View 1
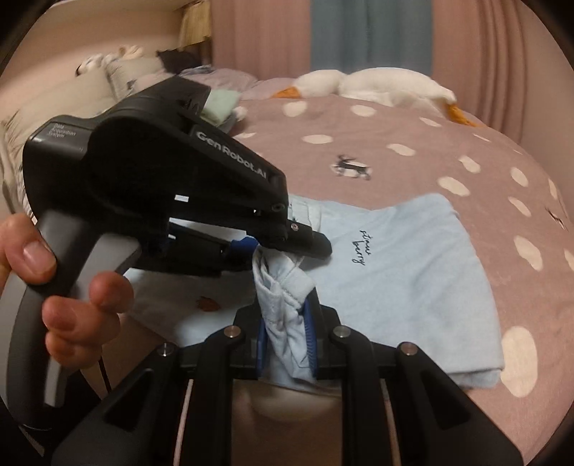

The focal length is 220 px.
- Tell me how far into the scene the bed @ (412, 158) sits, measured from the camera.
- I'd estimate 35.1 centimeters.
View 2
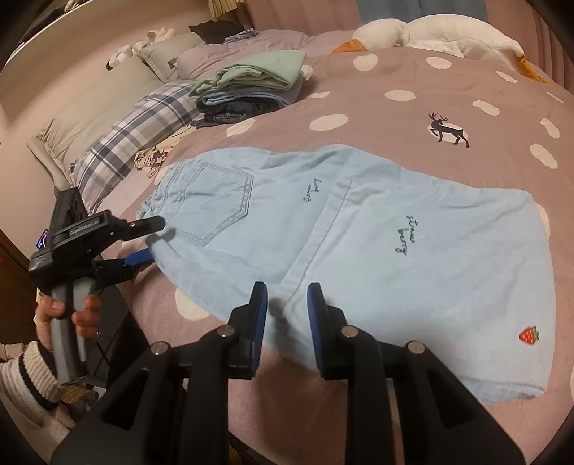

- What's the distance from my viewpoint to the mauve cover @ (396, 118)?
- 29.3 centimeters or so.
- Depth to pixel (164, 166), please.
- 43.0 centimeters, roughly.
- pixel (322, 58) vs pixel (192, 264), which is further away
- The more distant is pixel (322, 58).
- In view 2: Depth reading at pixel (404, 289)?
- Roughly 13.1 centimeters.
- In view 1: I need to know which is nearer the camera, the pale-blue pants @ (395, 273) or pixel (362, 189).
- The pale-blue pants @ (395, 273), by the look of it.
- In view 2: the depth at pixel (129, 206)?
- Roughly 38.0 centimeters from the viewpoint.
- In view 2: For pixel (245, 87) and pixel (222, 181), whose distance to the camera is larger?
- Pixel (245, 87) is deeper.
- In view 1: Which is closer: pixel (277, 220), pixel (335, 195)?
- Pixel (277, 220) sits closer.
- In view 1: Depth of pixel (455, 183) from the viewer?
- Around 27.6 centimeters.
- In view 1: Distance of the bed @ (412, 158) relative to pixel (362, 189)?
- 19.0 centimeters
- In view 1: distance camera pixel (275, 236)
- Around 12.2 centimeters.
